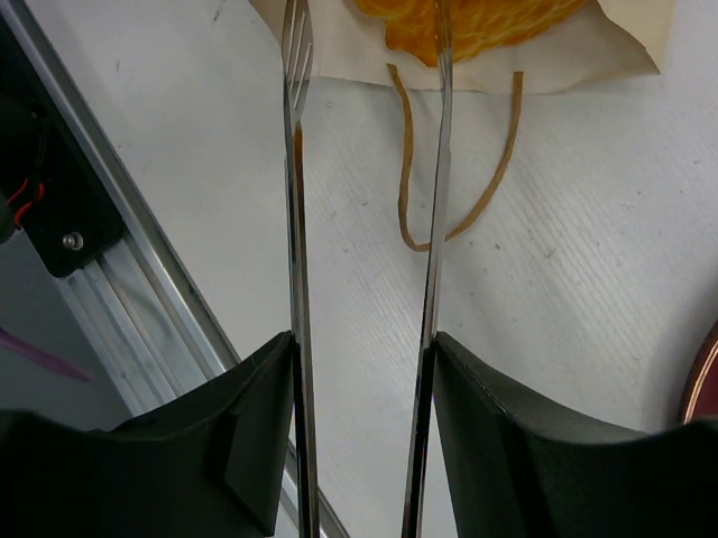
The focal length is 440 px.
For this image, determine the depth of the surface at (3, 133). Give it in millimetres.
~273 millimetres
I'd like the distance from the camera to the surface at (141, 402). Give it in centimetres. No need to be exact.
~32 centimetres
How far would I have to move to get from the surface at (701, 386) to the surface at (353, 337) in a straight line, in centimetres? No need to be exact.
~19 centimetres
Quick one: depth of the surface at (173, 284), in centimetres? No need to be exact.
~31 centimetres
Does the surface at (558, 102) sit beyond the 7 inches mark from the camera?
Yes
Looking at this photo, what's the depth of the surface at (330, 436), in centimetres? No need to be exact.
~30 centimetres
